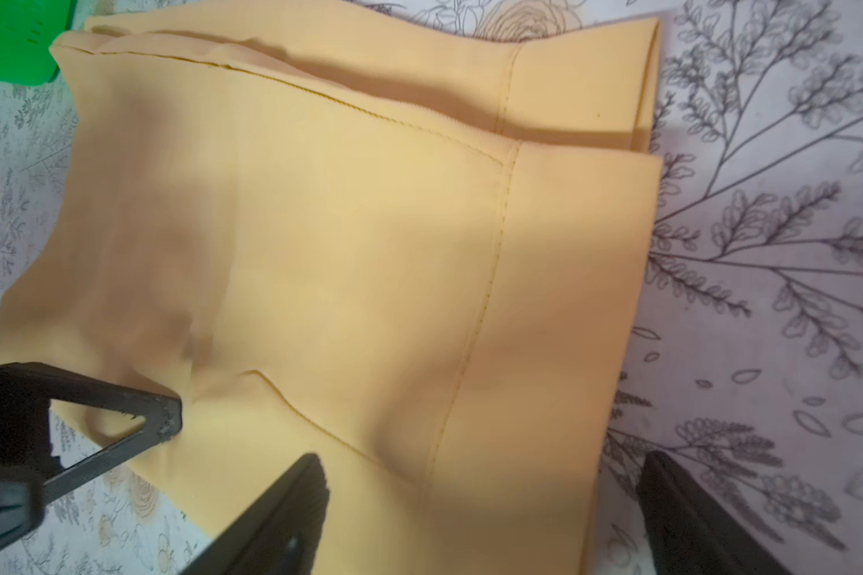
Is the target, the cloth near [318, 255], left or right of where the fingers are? Aligning the TCP with the cloth near [318, 255] requires a shift to the left.
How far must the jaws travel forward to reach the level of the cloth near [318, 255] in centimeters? Ignoring sideways offset, the cloth near [318, 255] is ahead of the fingertips along the approach axis by 6.3 centimetres.
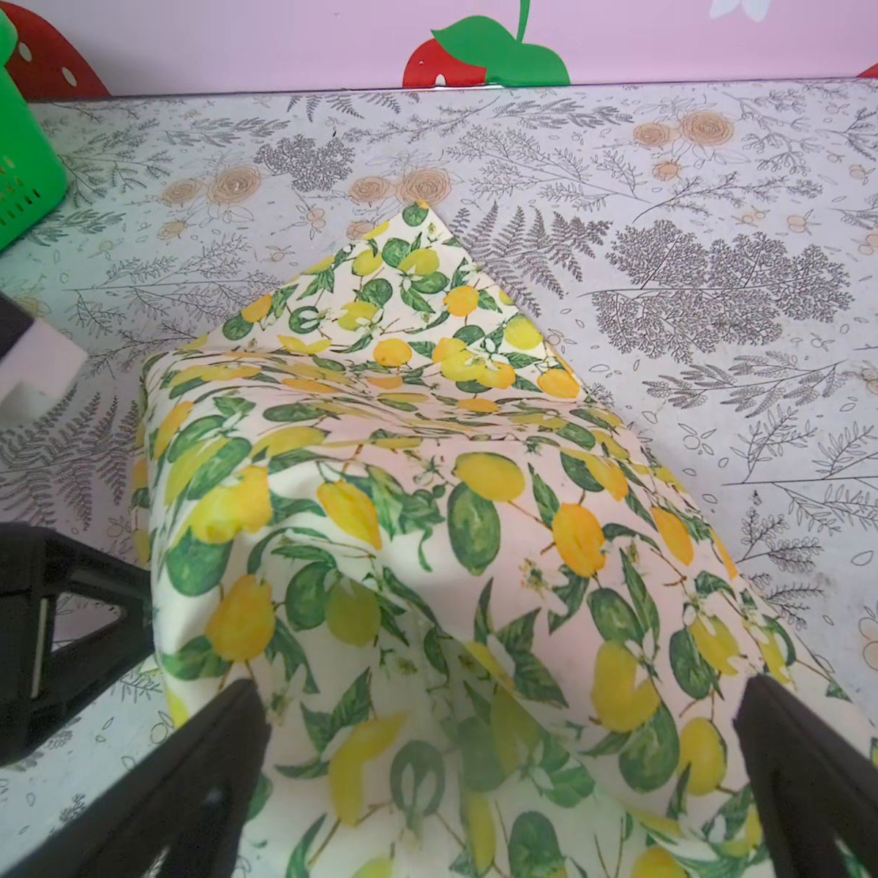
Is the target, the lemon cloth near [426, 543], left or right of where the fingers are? Aligning the TCP with the lemon cloth near [426, 543] requires a shift to the left.
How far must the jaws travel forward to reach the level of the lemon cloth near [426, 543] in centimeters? Ignoring sideways offset, the lemon cloth near [426, 543] is ahead of the fingertips along the approach axis by 4.2 centimetres.
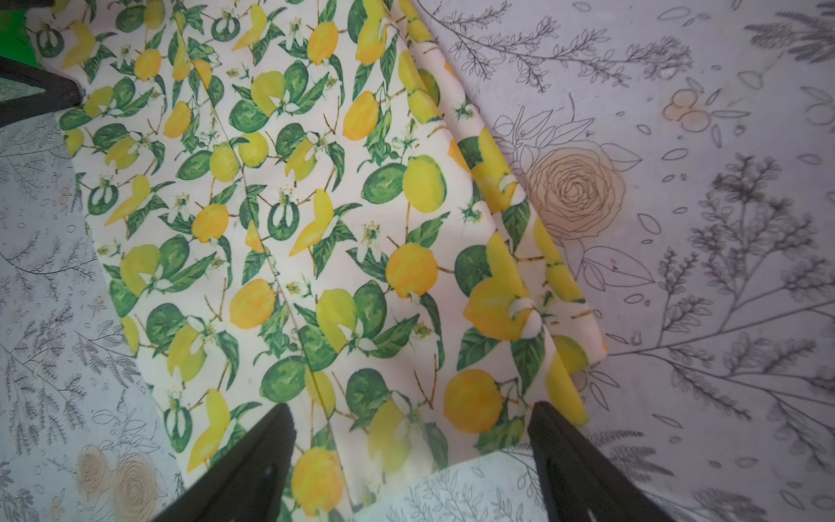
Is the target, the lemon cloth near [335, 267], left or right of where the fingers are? Aligning the TCP with the lemon cloth requires a shift to the left.
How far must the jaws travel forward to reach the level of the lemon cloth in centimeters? Ignoring sideways offset, the lemon cloth is ahead of the fingertips along the approach axis by 6.8 centimetres.
